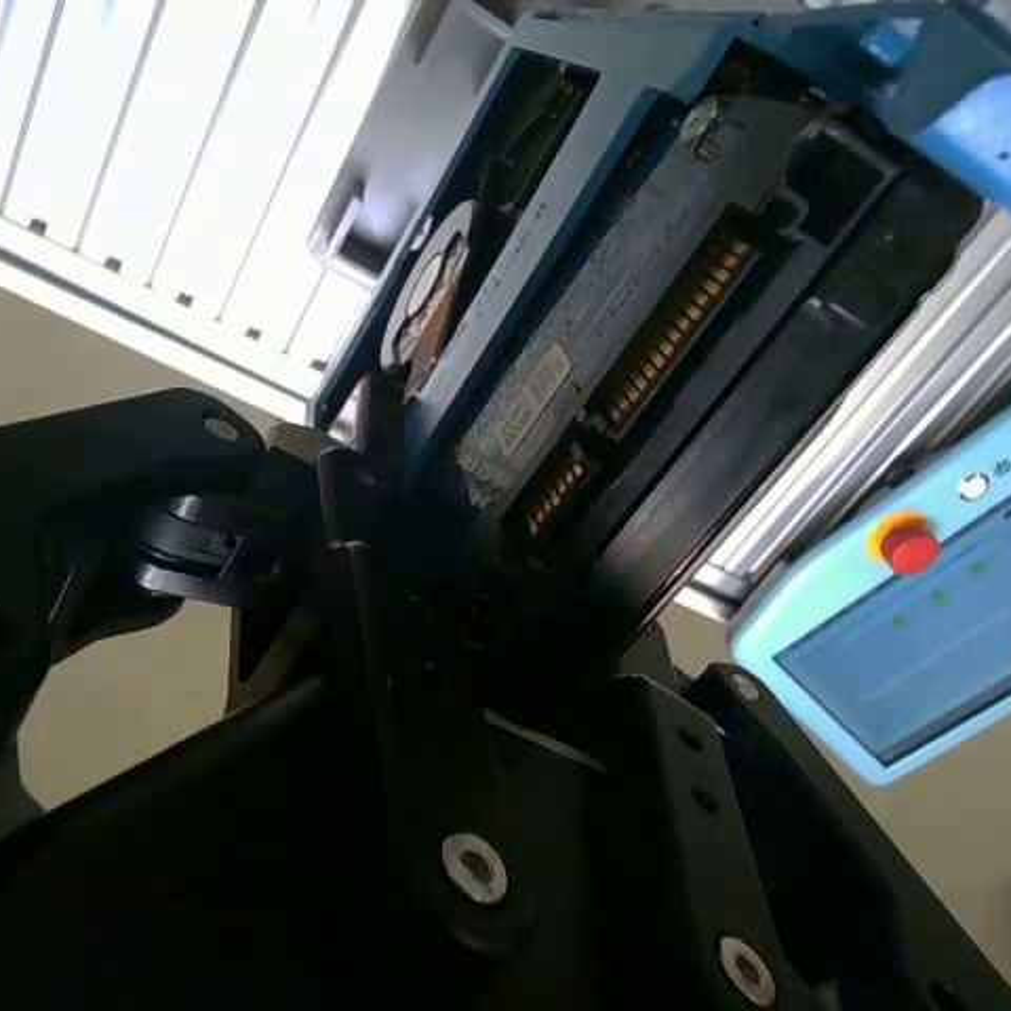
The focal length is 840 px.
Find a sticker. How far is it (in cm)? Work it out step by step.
Position in the image: (550, 373)
Endpoints: (500, 443), (564, 354)
Apparent size = √((564 - 500)² + (443 - 354)²) = 110 px
Physical size ≈ 1.5 cm
Distance from the camera = focal length × physical size / apparent size = 840 × 1.5 / 110 = 11.5 cm
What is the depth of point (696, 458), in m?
0.095
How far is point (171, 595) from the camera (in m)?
0.106
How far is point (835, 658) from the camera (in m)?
0.541
